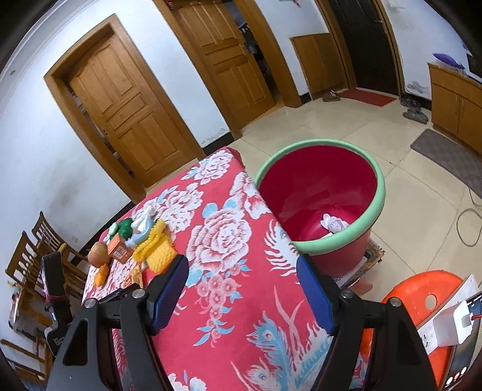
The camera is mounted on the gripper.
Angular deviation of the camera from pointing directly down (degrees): 53
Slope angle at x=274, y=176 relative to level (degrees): 83
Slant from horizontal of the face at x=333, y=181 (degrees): 86
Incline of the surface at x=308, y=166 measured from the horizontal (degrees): 86
